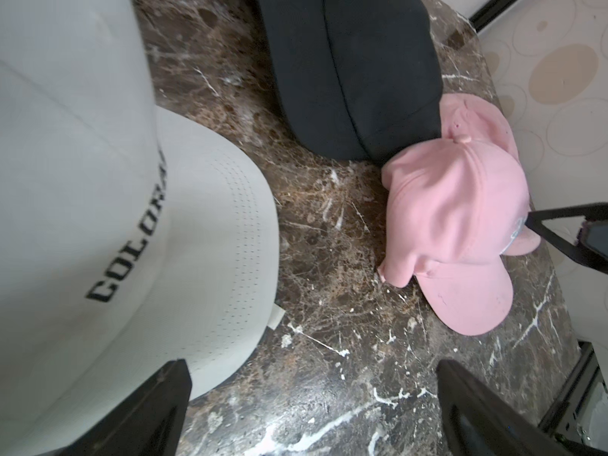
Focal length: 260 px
Which way the pink cap at (x=455, y=182) moves to reach the white brim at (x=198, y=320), left or right in the image: left.
Along the image's vertical axis, the pink cap at (x=455, y=182) is displaced from the white brim in this direction: up.
